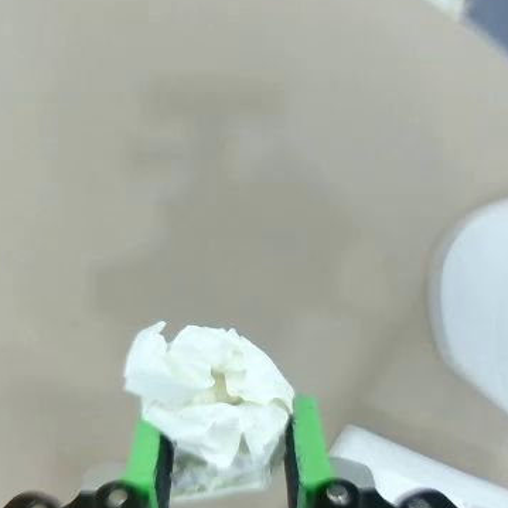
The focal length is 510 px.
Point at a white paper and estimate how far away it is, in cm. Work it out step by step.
Location: (208, 387)
Edge pixels: (157, 427), (279, 373)
Size in the image = √((279 - 157)² + (427 - 373)²) = 133 px
Actual size ≈ 3.4 cm
Depth = focal length × actual size / size in the image = 510 × 3.4 / 133 = 13.0 cm
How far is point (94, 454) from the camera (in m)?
0.334
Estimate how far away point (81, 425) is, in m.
0.328
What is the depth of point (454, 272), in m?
0.304
